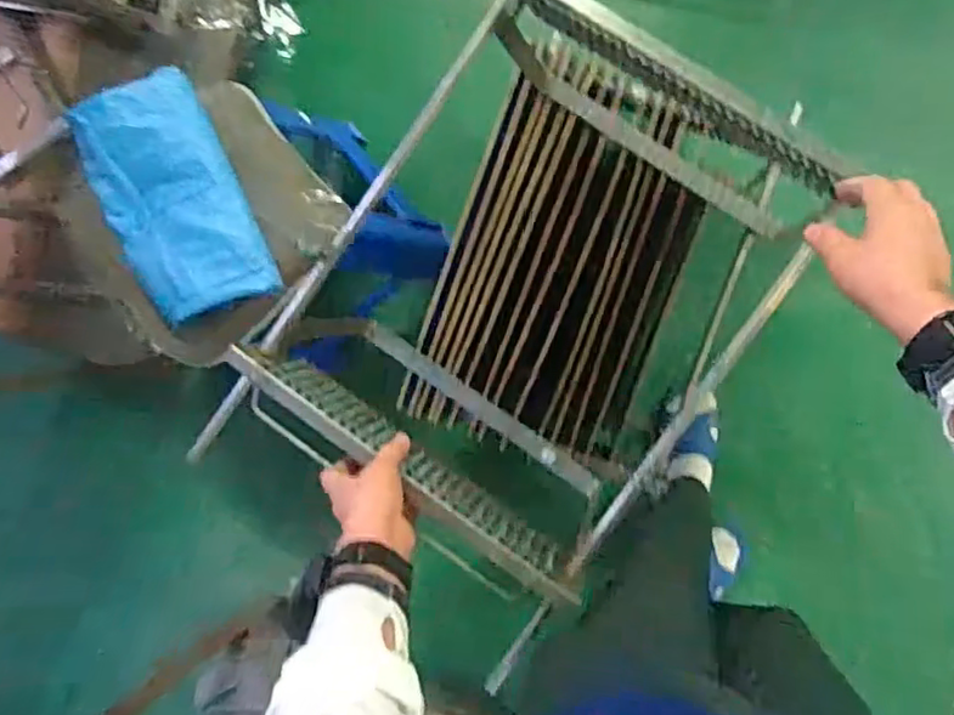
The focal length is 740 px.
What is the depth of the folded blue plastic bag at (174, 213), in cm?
94.7
